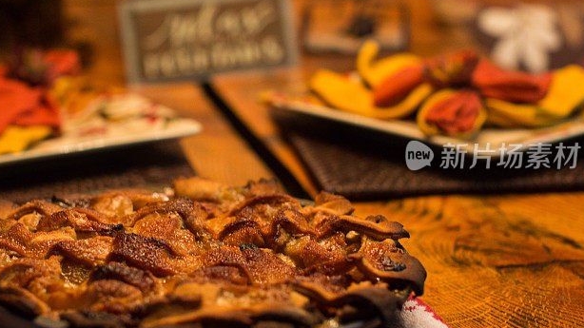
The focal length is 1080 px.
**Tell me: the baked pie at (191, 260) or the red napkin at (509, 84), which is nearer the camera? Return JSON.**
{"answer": "baked pie"}

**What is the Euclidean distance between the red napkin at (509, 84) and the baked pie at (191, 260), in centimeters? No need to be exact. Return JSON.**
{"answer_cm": 38}

